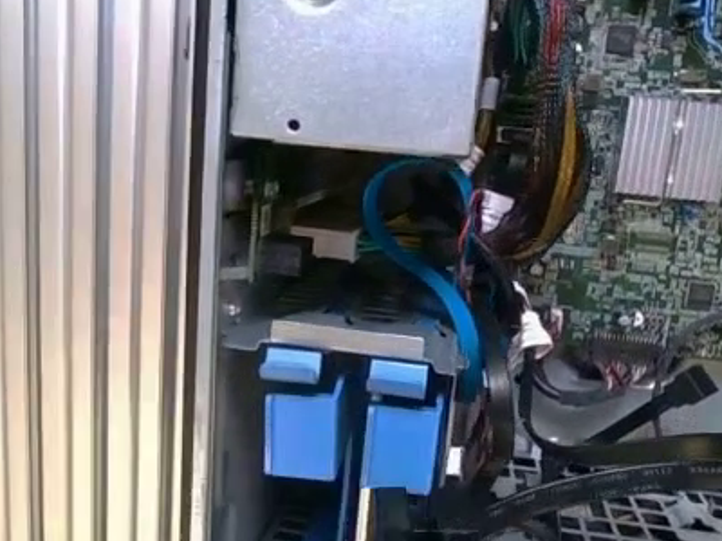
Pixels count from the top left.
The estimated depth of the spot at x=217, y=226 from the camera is 19 cm.
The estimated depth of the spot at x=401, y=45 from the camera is 18 cm.
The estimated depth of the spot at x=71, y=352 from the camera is 39 cm.
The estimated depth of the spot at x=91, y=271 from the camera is 38 cm.
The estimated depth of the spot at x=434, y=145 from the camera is 18 cm.
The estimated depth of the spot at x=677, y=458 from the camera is 19 cm.
